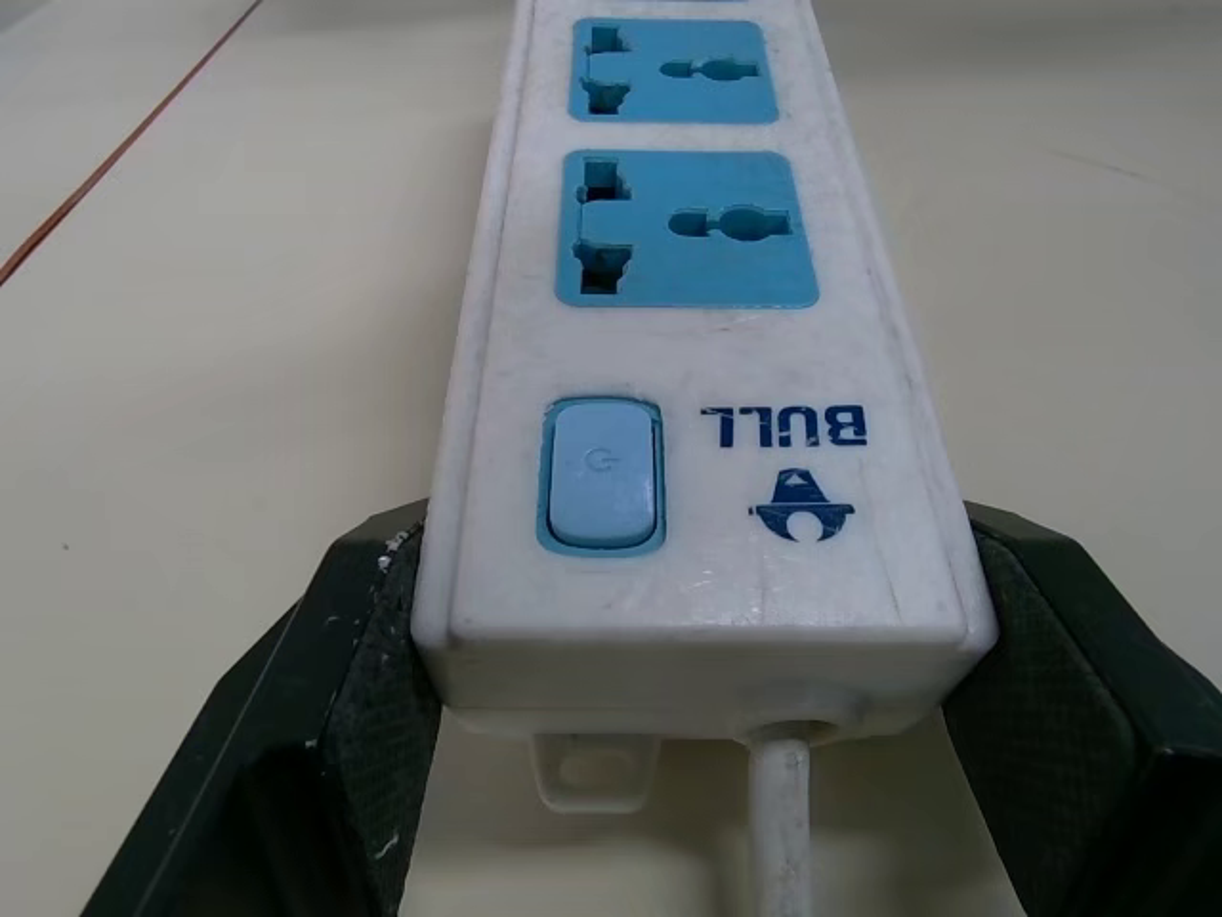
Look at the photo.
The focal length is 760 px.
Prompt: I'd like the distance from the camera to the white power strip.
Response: 3.4 inches

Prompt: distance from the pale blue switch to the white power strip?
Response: 0.7 inches

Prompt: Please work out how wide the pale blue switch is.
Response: 0.4 inches

